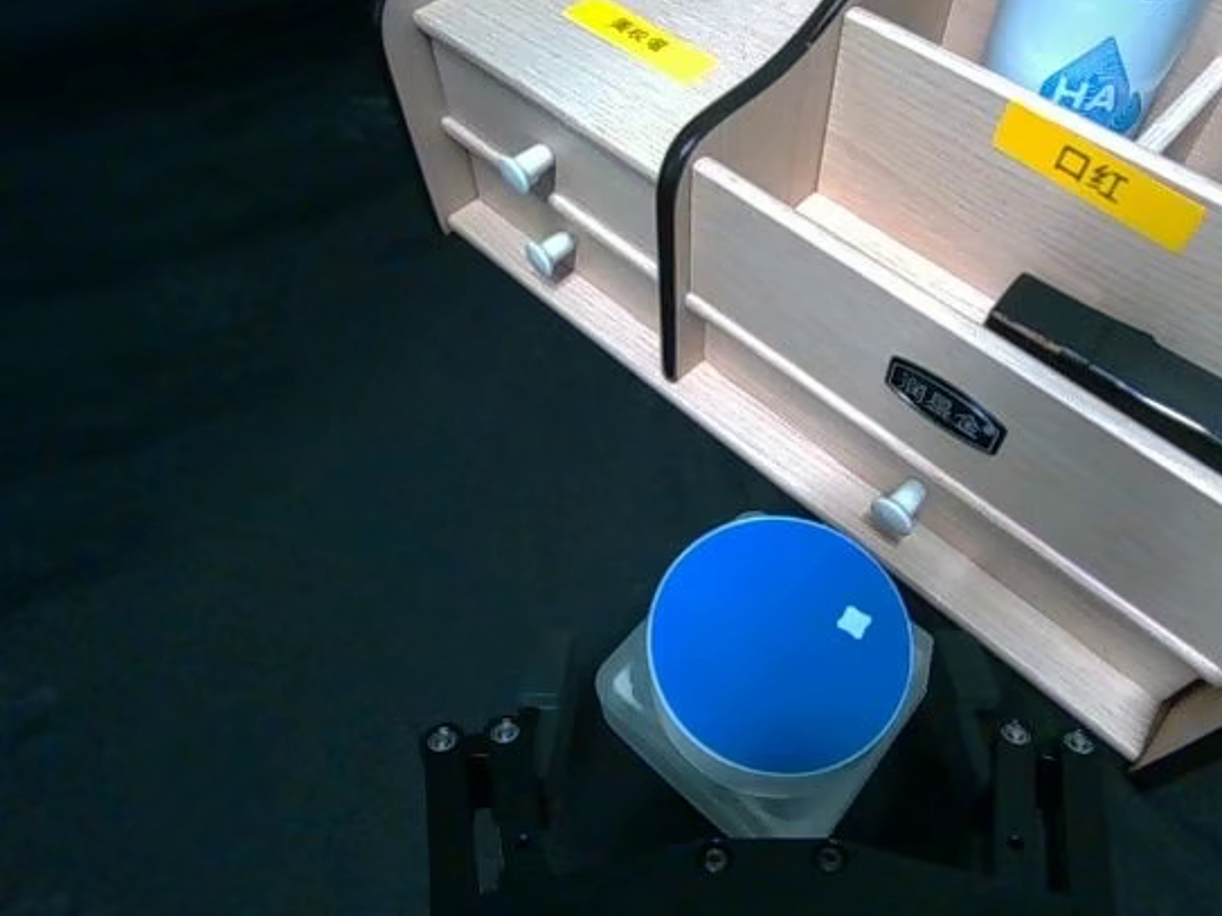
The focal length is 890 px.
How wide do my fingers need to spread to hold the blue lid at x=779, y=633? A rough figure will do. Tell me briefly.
About 5 cm across.
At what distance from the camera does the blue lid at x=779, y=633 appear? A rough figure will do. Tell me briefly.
Maybe 18 cm.
